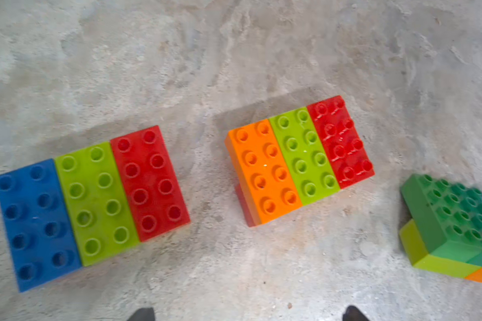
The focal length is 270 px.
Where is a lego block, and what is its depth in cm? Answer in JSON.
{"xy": [42, 246], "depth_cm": 14.9}
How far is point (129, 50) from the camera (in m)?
0.225
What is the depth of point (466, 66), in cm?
29.5
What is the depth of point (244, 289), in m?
0.198
